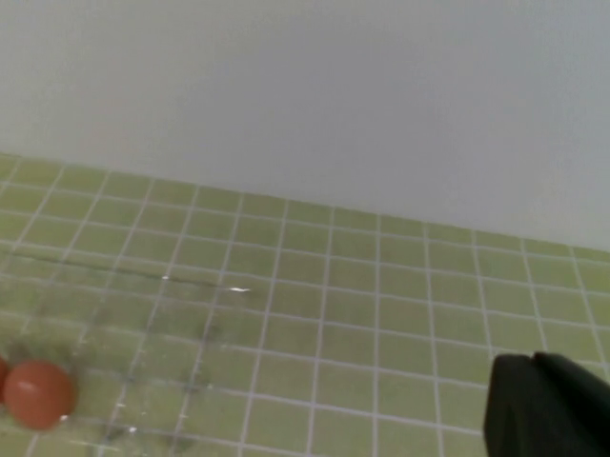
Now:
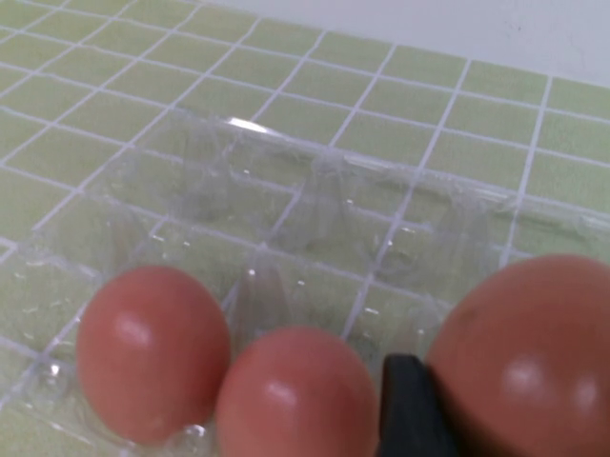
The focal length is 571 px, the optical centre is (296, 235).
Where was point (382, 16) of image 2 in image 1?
[97, 147]
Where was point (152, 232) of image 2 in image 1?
out of view
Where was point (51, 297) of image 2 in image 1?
out of view
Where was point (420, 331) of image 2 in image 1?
[107, 338]
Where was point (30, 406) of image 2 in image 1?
out of view
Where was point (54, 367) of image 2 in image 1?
out of view
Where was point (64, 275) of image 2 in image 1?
out of view
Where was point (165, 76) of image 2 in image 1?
out of view
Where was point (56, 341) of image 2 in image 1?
out of view
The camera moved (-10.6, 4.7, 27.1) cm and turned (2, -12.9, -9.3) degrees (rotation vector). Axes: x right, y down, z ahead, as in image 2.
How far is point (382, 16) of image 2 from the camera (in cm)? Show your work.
Same point in image 1: (97, 147)
Lens distortion: small
With the camera's turn undone = (97, 147) rotated by (-2, 12.9, 9.3) degrees = (247, 152)
Disparity in y = 152 - 16 = 136 px
Pixels from centre = 152 - 235 = -83 px
Depth = (focal length × move down - pixels from centre × move ahead) / disparity = (571 × 4.7 - (-83) × 27.1) / 136 = (2683.7 - (-2249.3)) / 136 = 4933 / 136 = 36.3 cm
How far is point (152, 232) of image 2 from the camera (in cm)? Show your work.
Same point in image 1: out of view, so can't triangulate
Depth ≈ 25.3 cm
